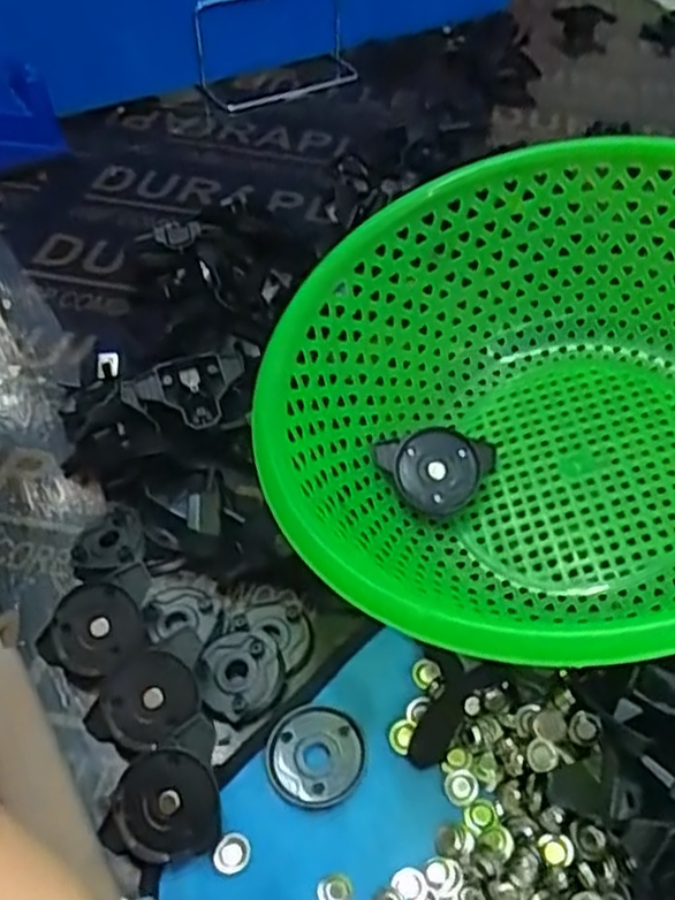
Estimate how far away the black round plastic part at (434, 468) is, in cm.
40.8
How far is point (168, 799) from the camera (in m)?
0.32
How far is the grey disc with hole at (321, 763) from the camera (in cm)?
35.4
